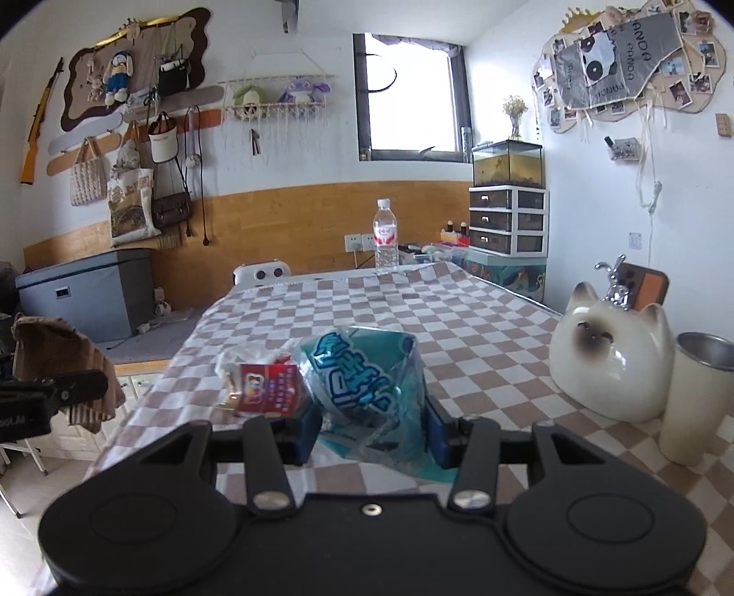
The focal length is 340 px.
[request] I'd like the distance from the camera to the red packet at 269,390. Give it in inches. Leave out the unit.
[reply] 13.0
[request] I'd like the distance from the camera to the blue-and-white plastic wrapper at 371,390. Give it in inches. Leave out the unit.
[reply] 4.9
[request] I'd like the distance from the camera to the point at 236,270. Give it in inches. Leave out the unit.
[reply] 48.4
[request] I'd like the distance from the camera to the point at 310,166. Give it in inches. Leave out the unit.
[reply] 60.3
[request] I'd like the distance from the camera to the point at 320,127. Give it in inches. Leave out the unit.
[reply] 58.4
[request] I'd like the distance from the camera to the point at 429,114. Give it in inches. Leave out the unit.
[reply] 65.6
